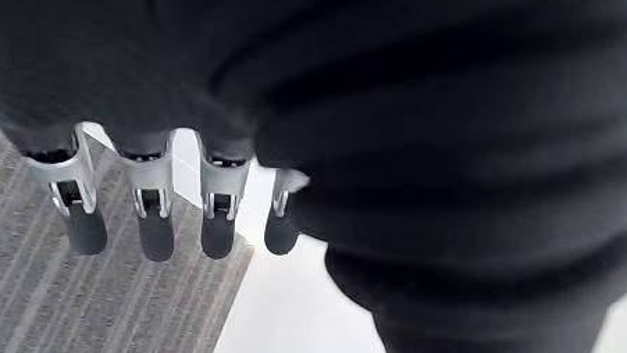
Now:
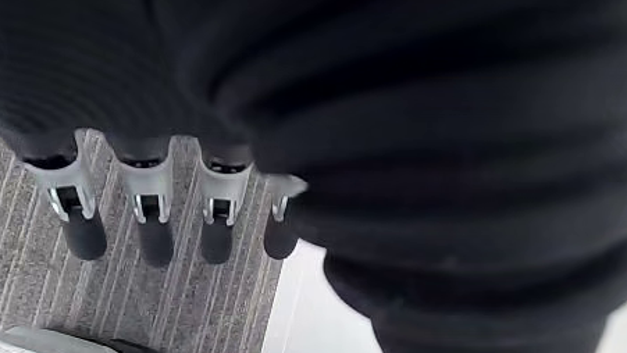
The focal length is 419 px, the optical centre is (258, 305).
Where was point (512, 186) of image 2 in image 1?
on the gripper
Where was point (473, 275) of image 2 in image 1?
on the gripper
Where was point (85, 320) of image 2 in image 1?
out of view
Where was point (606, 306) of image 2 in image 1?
on the gripper
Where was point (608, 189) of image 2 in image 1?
on the gripper
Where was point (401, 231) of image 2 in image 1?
on the gripper
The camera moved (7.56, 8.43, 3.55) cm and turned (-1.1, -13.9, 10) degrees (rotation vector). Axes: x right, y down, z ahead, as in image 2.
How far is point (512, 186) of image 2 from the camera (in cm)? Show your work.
In image 1: it moves with the camera, so can't triangulate
Depth ≈ 5.3 cm
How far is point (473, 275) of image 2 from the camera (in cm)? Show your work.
In image 1: it moves with the camera, so can't triangulate
Depth ≈ 5.8 cm
